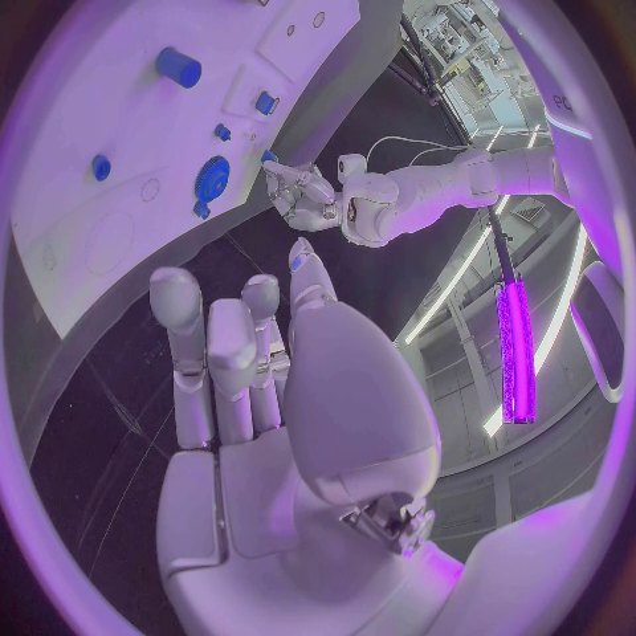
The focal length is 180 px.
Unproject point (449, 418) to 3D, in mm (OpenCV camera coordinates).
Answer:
(2018, 1183, 2000)

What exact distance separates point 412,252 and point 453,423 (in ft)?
7.327

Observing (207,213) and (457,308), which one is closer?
(207,213)

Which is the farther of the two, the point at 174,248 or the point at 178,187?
the point at 174,248

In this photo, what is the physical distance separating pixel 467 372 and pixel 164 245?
3254 millimetres

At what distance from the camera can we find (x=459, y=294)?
237.3cm

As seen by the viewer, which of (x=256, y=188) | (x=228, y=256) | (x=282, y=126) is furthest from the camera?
(x=228, y=256)

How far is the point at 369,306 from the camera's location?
123.8 cm

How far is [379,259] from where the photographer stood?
112.3 centimetres

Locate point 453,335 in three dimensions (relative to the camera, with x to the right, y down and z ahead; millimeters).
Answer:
(2235, 233, 2293)

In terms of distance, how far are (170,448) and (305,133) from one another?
36.26 inches

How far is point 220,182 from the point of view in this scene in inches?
8.14

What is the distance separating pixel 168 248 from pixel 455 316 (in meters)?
2.989

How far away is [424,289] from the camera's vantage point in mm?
1172

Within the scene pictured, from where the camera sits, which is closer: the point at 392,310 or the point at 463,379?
the point at 392,310

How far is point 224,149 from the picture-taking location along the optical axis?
18.7 centimetres

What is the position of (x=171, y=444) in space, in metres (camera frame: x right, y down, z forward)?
(-0.522, 0.378, 0.475)

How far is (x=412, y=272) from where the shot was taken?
1141 mm

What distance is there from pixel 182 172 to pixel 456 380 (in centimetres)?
322.9

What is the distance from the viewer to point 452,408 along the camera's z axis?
203.6cm

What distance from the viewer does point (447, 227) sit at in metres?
1.032

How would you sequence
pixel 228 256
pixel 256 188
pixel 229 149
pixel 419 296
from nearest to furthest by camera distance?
pixel 229 149 < pixel 256 188 < pixel 228 256 < pixel 419 296

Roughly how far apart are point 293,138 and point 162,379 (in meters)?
0.776
